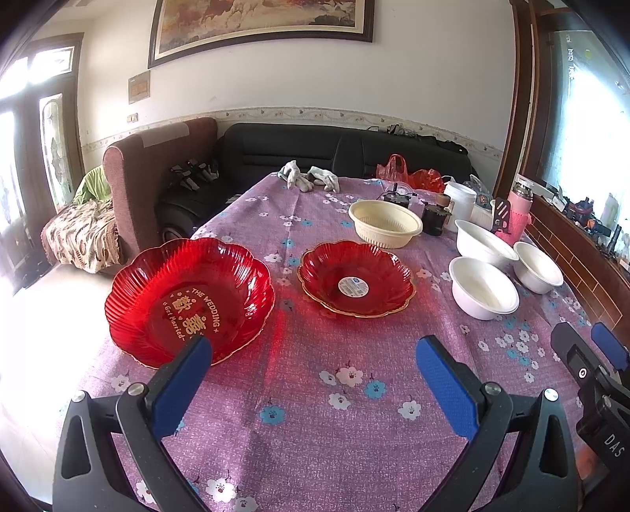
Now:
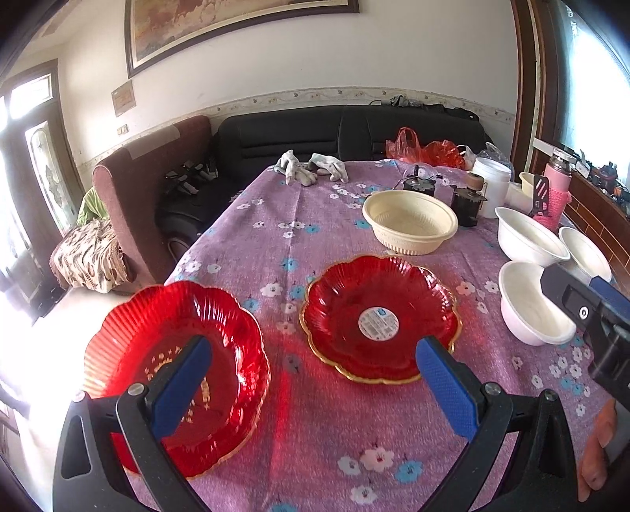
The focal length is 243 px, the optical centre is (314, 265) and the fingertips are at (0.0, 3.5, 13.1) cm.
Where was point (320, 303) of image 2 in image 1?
[311, 265]
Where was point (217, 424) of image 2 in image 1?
[224, 342]
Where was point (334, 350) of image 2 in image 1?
[320, 296]
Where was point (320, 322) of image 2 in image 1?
[310, 278]
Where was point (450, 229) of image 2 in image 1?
[416, 230]
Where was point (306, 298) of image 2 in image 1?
[301, 263]
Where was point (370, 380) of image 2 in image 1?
[346, 312]
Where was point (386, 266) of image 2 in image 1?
[362, 249]
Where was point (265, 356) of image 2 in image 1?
[272, 290]
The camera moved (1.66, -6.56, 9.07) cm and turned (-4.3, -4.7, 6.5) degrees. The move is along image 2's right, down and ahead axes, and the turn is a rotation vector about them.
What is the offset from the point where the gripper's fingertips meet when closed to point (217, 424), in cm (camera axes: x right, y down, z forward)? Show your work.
In image 1: (224, 342)
Lens distortion: too large to triangulate
Depth by eye ≈ 16.9 cm
Right of the camera ≈ -8.7 cm
Down from the camera ≈ 14.2 cm
From the fingertips = (right, down, depth) − fingertips = (-8.7, 14.2, 16.9) − (0.0, 3.5, 13.1) = (-8.7, 10.7, 3.8) cm
Is that point where the fingertips would close? no
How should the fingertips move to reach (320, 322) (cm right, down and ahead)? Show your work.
In image 1: (310, 278)
Lens distortion: small
With the camera's turn undone = (310, 278) rotated by (4.3, 4.7, -6.5) degrees = (330, 259)
Disparity in y = 259 − 322 = -63 px
Pixels from centre = 259 − 265 = -6 px
Depth = (focal length × move down − pixels from centre × move ahead) / disparity = (243 × (-6.56) − (-6) × 9.07) / (-63) = (-1594.08 − (-54.42)) / (-63) = -1539.66 / (-63) = 24.4 cm
Right of the camera ≈ 0.6 cm
Down from the camera ≈ 5.9 cm
From the fingertips = (right, down, depth) − fingertips = (0.6, 5.9, 24.4) − (0.0, 3.5, 13.1) = (0.6, 2.4, 11.3) cm
Is that point where the fingertips would close? no
